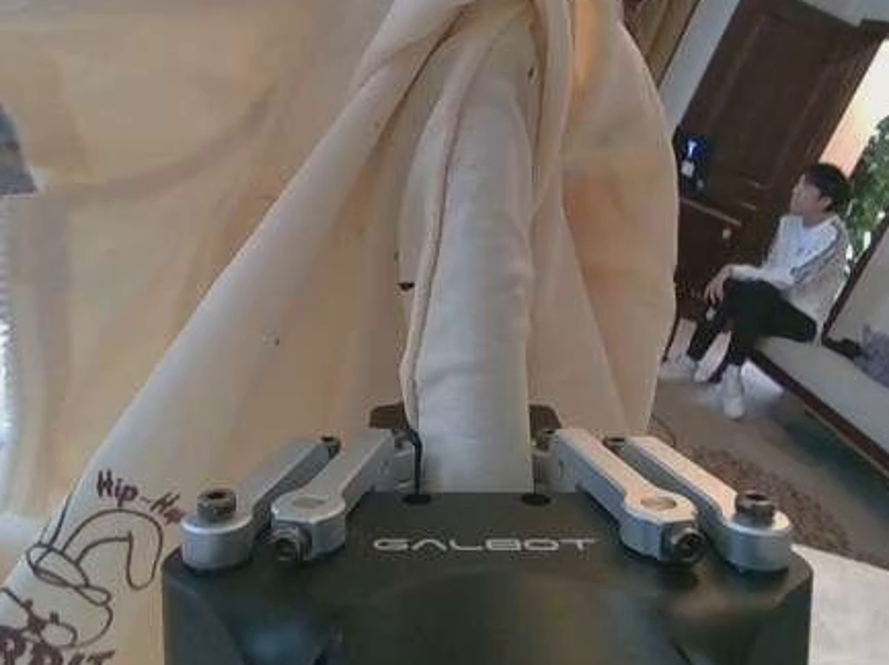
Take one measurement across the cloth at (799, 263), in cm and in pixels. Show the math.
Actual size: about 41.3 cm
Opposite edges: (782, 290), (830, 216)
Size in pixels = sqrt((830 - 782)^2 + (290 - 216)^2) = 88 px
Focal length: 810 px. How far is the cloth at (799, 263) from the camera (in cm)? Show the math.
Depth = focal length * actual size / size in pixels = 810 * 41.3 / 88 = 380.1 cm
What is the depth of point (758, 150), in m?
4.768
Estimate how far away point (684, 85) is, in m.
4.787
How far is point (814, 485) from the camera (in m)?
3.098
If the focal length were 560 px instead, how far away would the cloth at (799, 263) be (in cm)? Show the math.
Depth = focal length * actual size / size in pixels = 560 * 41.3 / 88 = 262.8 cm
